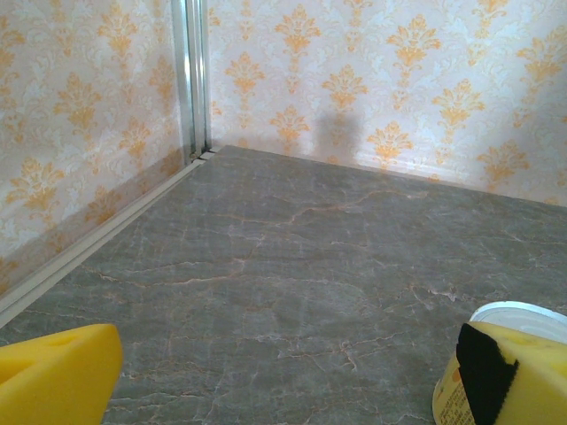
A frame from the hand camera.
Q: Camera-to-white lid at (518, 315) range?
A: 183 millimetres.
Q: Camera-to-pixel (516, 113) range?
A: 408 millimetres.
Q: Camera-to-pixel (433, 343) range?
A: 239 millimetres.
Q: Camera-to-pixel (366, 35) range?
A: 422 millimetres.
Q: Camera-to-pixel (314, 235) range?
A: 341 millimetres.
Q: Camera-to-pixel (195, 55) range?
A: 481 millimetres.
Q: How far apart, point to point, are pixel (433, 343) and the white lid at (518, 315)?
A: 70 millimetres.
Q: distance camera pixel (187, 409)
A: 192 millimetres.
